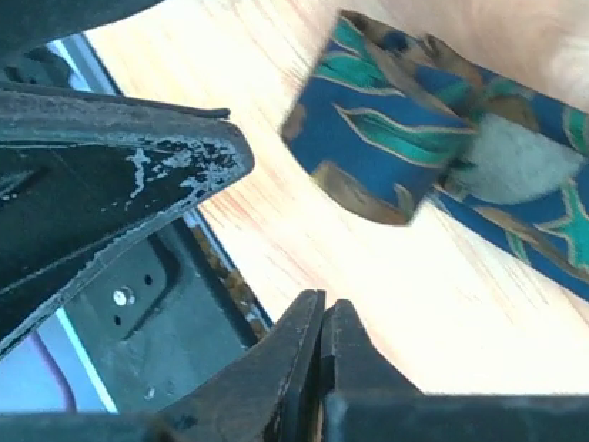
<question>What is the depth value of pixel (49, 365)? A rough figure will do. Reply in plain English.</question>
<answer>Depth: 384 millimeters.</answer>
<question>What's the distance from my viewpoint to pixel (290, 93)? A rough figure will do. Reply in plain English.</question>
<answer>Roughly 260 millimeters.</answer>
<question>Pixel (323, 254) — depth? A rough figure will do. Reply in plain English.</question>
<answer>Looks like 260 millimeters.</answer>
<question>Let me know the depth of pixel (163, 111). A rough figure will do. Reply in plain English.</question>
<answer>Roughly 103 millimeters from the viewpoint.</answer>
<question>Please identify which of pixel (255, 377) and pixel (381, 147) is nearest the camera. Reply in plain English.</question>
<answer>Pixel (255, 377), I think.</answer>
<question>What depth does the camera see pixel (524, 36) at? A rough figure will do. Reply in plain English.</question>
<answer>Approximately 194 millimeters.</answer>
